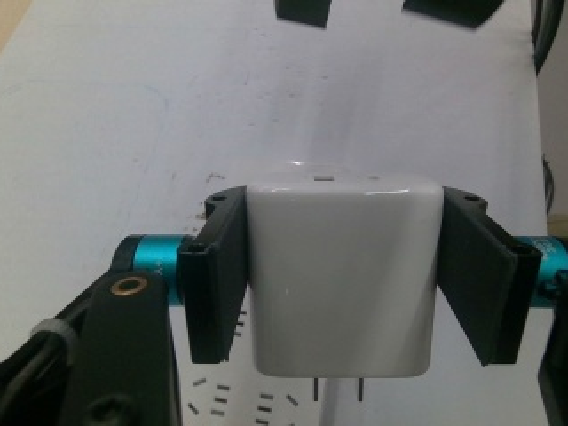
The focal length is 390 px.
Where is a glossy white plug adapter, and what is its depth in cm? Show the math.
Position in the image: (345, 226)
Opposite edges: (251, 274), (433, 274)
Size in the image = 433 - 251 = 182 px
Physical size ≈ 4.5 cm
Distance = focal length * physical size / size in the image = 390 * 4.5 / 182 = 9.6 cm
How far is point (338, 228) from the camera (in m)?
0.091
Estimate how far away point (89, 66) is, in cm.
36.3
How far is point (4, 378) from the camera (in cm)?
5.8
